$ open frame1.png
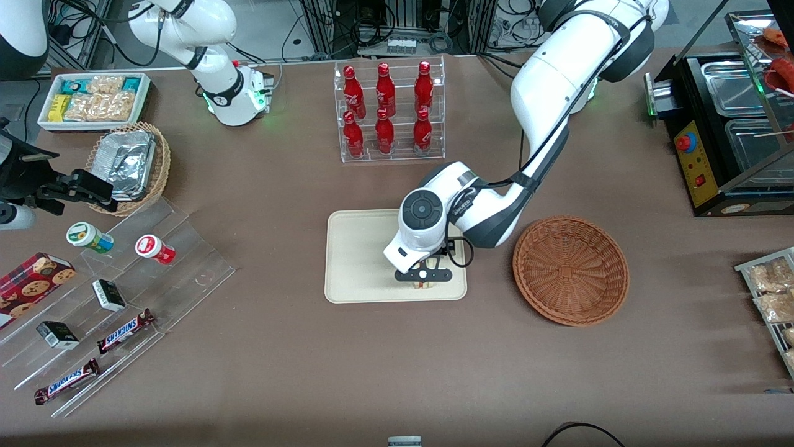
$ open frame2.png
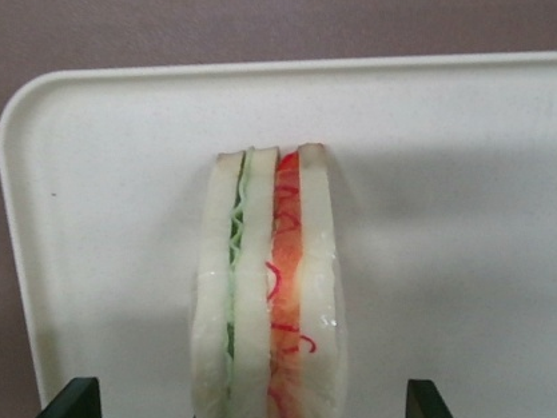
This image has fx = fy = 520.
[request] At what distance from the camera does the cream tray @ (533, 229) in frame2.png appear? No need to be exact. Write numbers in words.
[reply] Twenty-two centimetres.
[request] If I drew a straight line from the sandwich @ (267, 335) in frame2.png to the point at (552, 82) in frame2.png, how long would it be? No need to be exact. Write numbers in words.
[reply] Sixteen centimetres.
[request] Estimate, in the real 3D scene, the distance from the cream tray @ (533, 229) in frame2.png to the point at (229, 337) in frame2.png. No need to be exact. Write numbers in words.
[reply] Fourteen centimetres.
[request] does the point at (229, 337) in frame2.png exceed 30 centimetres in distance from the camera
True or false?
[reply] False.
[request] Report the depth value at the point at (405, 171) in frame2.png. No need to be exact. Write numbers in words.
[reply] Twenty-two centimetres.
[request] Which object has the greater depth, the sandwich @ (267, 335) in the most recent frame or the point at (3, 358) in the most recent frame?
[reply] The point at (3, 358) in the most recent frame.
